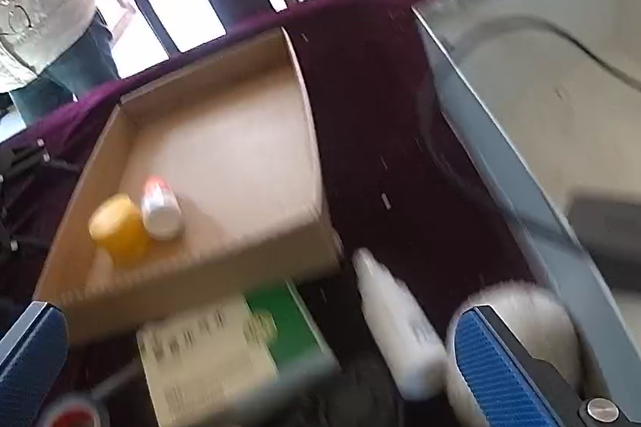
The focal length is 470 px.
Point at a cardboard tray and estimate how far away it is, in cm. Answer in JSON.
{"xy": [221, 128], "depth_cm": 44.9}
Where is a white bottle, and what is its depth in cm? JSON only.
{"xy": [403, 333], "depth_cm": 22.5}
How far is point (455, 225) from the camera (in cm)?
28.3
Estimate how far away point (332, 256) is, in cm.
25.1
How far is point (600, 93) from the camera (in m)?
0.288
